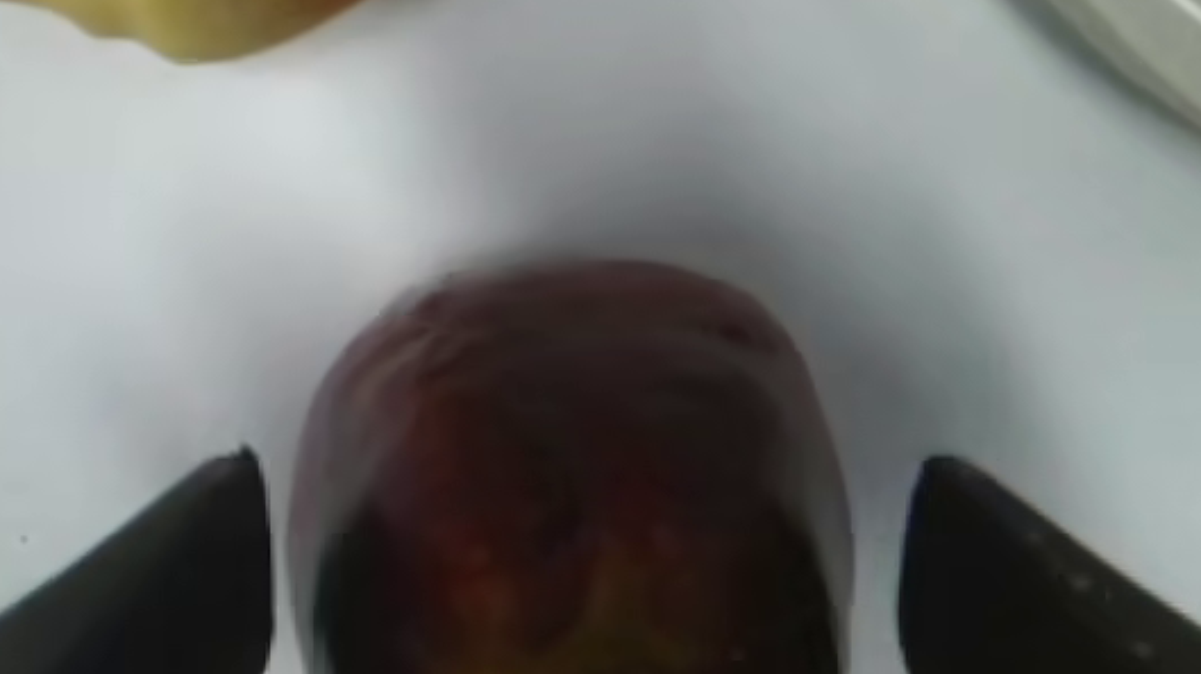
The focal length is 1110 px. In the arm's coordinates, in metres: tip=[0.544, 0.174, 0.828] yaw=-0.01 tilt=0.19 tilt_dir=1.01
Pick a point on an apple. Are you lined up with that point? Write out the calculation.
Apple: pixel (570, 532)
Spot straight below the gripper: (581, 536)
Error right in the image ≈ -0.004 m
Error up in the image ≈ 0.014 m
Image right, in the arm's axes = (cos(yaw), sin(yaw)) = (cos(-0.01), sin(-0.01)) = (1.000, -0.010)
Image up, in the arm's axes = (-sin(yaw), cos(yaw)) = (0.010, 1.000)
Move = error right × image right + error up × image up = -0.004 × (1.000, -0.010) + 0.014 × (0.010, 1.000) = (-0.004, 0.014) m
Target = tip + move = (0.544, 0.174) + (-0.004, 0.014) = (0.540, 0.188) m
Length of the move = √((-0.004)² + 0.014²) = 0.015 m
Lined up (within 0.02 m)? 0.015 < 0.02, so yes
